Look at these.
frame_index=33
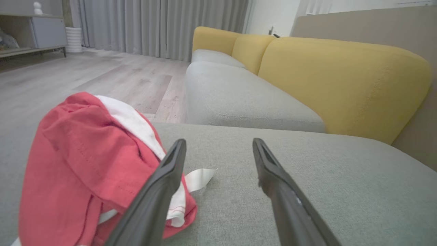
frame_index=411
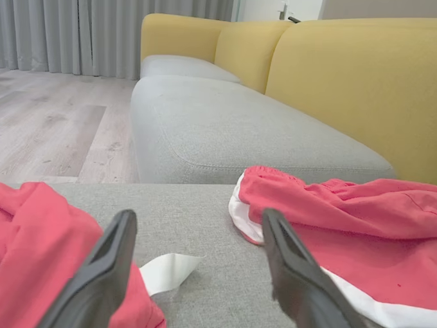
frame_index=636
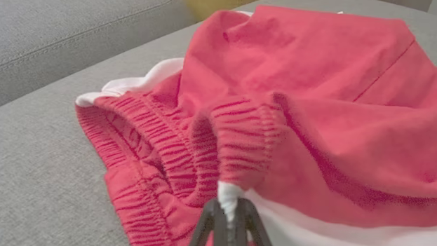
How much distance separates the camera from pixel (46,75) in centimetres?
44.5

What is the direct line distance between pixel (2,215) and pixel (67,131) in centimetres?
7.2

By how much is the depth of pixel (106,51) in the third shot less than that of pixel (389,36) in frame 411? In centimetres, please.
40.0

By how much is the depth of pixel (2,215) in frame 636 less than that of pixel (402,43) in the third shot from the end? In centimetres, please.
58.1

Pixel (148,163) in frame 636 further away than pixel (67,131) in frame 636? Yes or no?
No.

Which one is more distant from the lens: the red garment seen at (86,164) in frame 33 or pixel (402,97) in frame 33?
pixel (402,97) in frame 33

